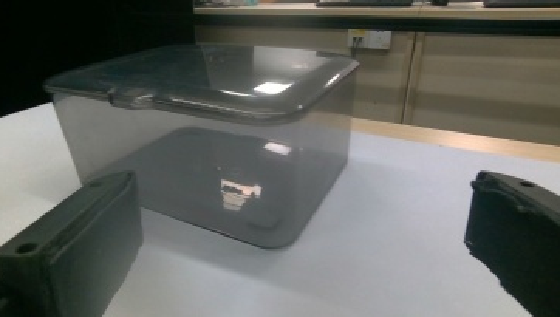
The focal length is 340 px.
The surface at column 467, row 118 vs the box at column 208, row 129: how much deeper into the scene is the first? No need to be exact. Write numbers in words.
one hundred eighteen centimetres
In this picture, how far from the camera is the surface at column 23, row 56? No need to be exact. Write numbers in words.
one hundred fourteen centimetres
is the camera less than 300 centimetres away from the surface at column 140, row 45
yes
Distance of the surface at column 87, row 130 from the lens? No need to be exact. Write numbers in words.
twenty-seven centimetres
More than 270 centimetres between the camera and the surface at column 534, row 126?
no
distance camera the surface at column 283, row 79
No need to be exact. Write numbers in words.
twenty-three centimetres
